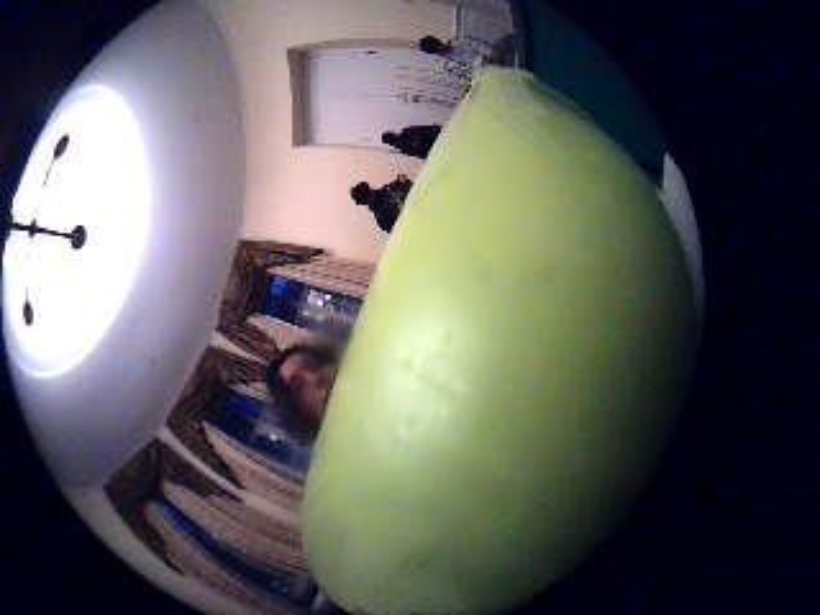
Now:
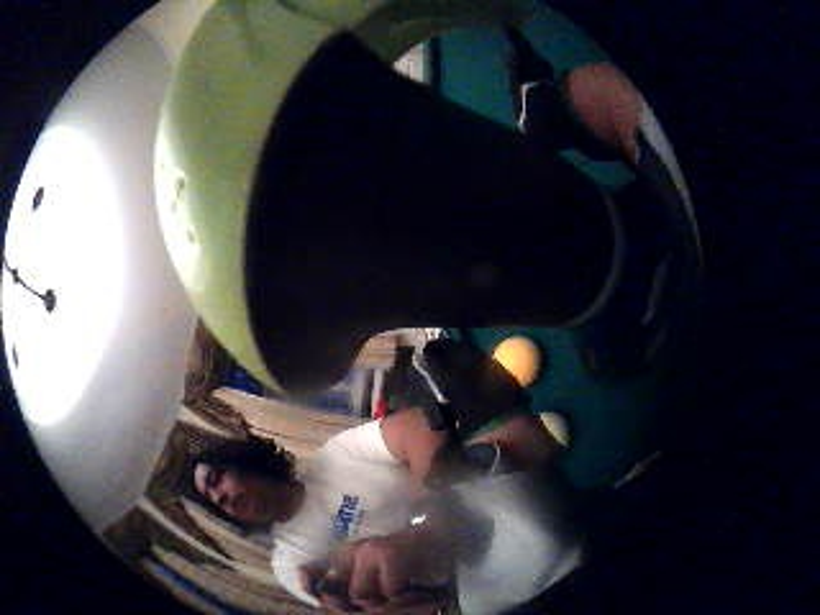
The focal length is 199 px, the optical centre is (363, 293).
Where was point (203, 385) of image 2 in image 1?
[238, 312]
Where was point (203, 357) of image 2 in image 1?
[241, 286]
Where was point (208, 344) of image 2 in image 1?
[250, 274]
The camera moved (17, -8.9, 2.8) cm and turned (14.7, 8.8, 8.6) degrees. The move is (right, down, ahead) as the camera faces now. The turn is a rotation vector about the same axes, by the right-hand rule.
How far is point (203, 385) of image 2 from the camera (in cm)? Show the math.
Same point in image 1: (238, 312)
Lens distortion: too large to triangulate
Depth by eye: about 207.5 cm
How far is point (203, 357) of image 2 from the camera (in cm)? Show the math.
Same point in image 1: (241, 286)
Lens distortion: too large to triangulate
Depth by eye: about 223.2 cm
